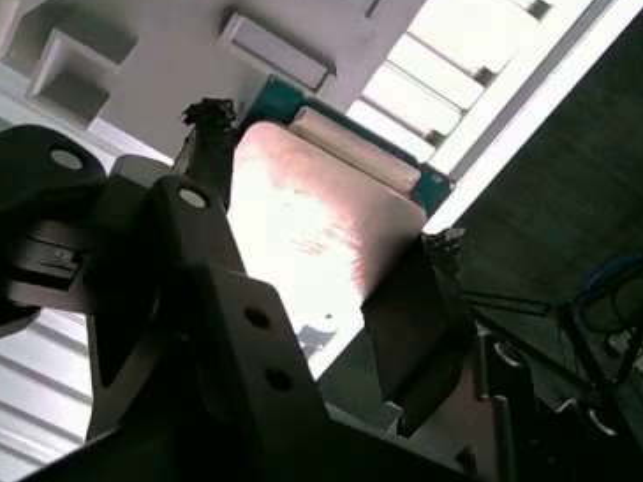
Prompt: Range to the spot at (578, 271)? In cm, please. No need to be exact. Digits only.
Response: 143

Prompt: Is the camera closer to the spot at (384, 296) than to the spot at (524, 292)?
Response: yes

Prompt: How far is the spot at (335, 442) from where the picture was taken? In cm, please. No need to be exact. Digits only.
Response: 7

